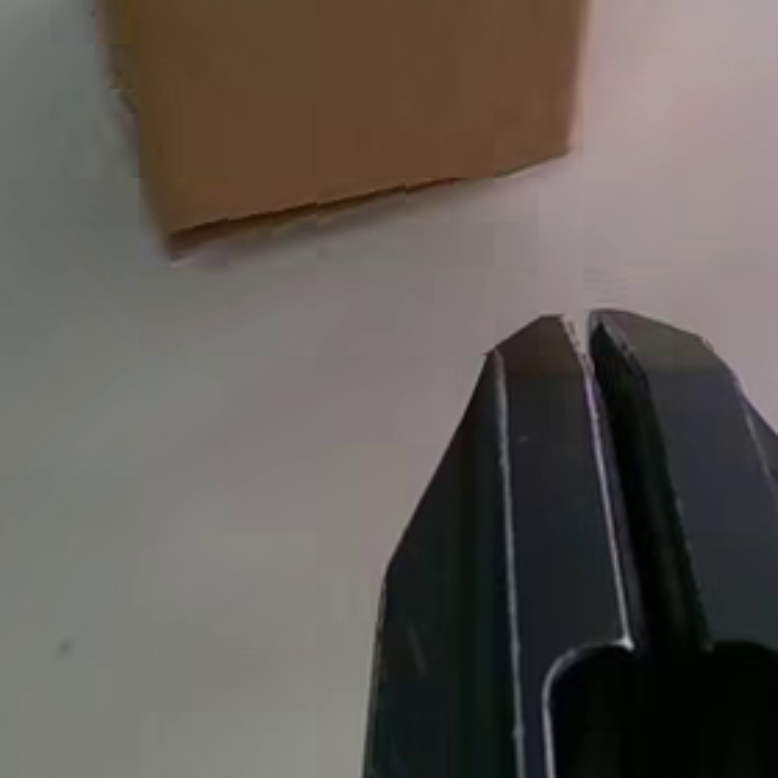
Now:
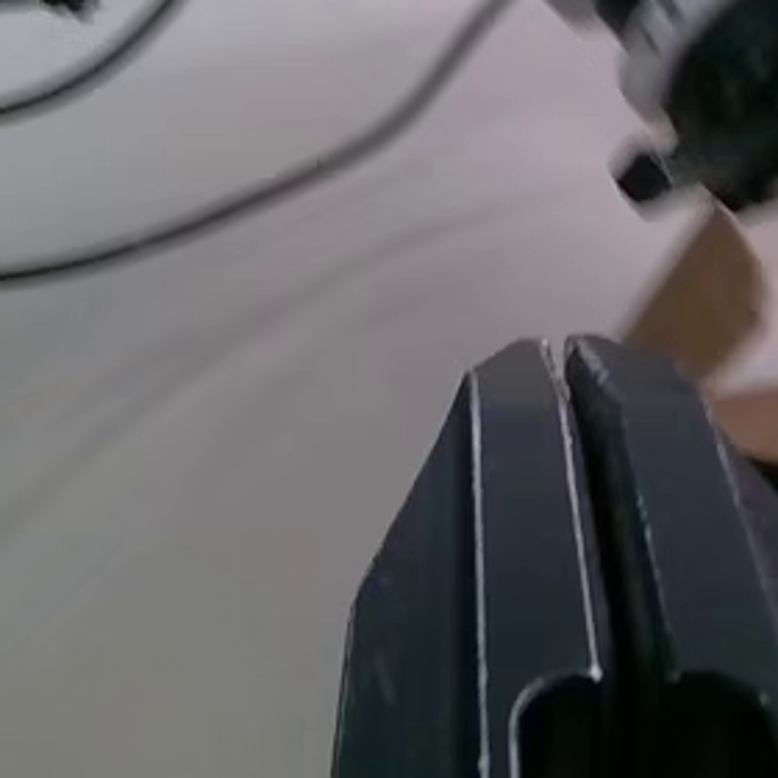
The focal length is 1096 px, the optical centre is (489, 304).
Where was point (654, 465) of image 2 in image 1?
on the gripper
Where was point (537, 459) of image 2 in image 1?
on the gripper
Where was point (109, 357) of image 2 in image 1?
out of view
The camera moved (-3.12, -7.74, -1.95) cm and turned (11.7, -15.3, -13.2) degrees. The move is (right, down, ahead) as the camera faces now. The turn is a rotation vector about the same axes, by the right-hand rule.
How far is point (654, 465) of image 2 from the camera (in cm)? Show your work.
Match in image 1: it moves with the camera, so can't triangulate
Depth ≈ 7.1 cm
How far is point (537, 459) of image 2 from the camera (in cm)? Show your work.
Match in image 1: it moves with the camera, so can't triangulate
Depth ≈ 7.2 cm
